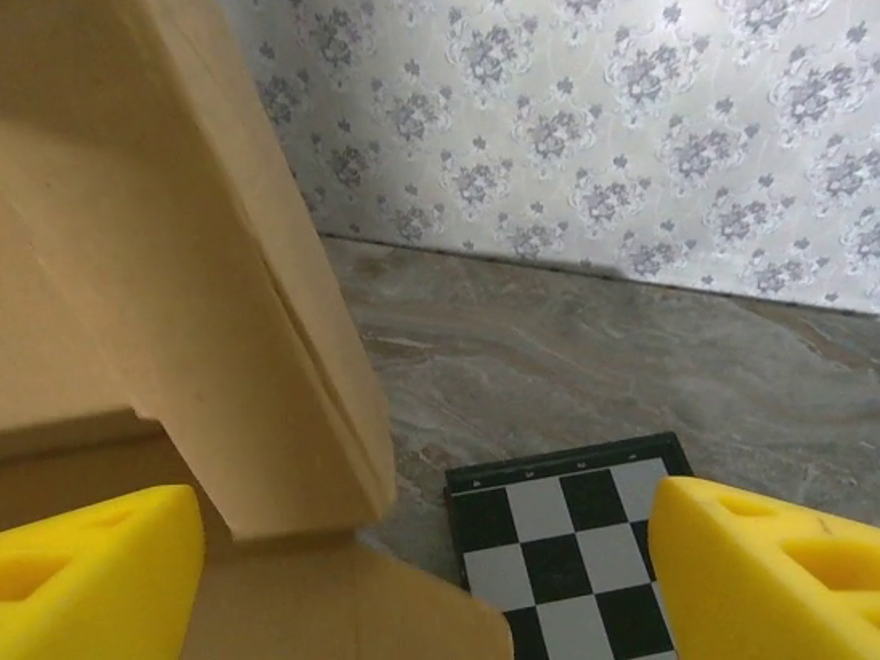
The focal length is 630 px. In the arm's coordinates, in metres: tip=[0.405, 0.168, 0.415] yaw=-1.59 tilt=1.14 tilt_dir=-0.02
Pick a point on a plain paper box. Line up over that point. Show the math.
Plain paper box: pixel (126, 318)
Where the gripper would land: (428, 644)
Offset right in the picture: about -0.071 m
Offset up in the picture: about 0.057 m
Picture right, in the arm's axes = (cos(yaw), sin(yaw)) = (cos(-1.59), sin(-1.59)) = (-0.019, -1.000)
Picture up, in the arm's axes = (-sin(yaw), cos(yaw)) = (1.000, -0.019)
Move = offset right * picture right + offset up * picture up = -0.071 * (-0.019, -1.000) + 0.057 * (1.000, -0.019) = (0.058, 0.070) m
Goal = tip + move = (0.405, 0.168) + (0.058, 0.070) = (0.463, 0.238) m
Length of the move = sqrt(0.058^2 + 0.070^2) = 0.091 m
Lined up before moving (within 0.02 m)? 0.091 >= 0.02, so no
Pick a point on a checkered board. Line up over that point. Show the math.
Checkered board: pixel (551, 524)
Where the gripper would land: (428, 644)
Offset right in the picture: about 0.088 m
Offset up in the picture: about 0.116 m
Picture right, in the arm's axes = (cos(yaw), sin(yaw)) = (cos(-1.59), sin(-1.59)) = (-0.019, -1.000)
Picture up, in the arm's axes = (-sin(yaw), cos(yaw)) = (1.000, -0.019)
Move = offset right * picture right + offset up * picture up = 0.088 * (-0.019, -1.000) + 0.116 * (1.000, -0.019) = (0.114, -0.090) m
Goal = tip + move = (0.405, 0.168) + (0.114, -0.090) = (0.519, 0.078) m
Length of the move = sqrt(0.114^2 + (-0.090)^2) = 0.145 m
Lined up before moving (within 0.02 m)? 0.145 >= 0.02, so no
